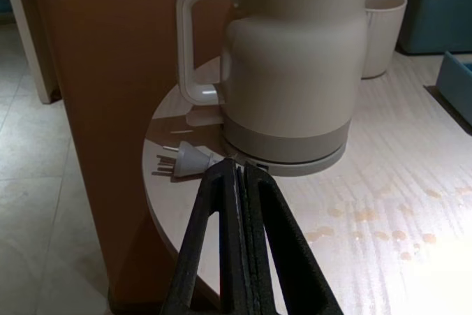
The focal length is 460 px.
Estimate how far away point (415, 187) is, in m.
0.466
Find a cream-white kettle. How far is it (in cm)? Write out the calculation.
Location: (284, 93)
Opposite edges: (177, 43), (362, 63)
Size in pixels = sqrt((362 - 177)^2 + (63 - 43)^2) = 186 px
Physical size: about 17.6 cm
Distance = focal length * physical size / size in pixels = 460 * 17.6 / 186 = 43.5 cm
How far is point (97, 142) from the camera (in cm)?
86.0
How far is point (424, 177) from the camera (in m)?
0.479
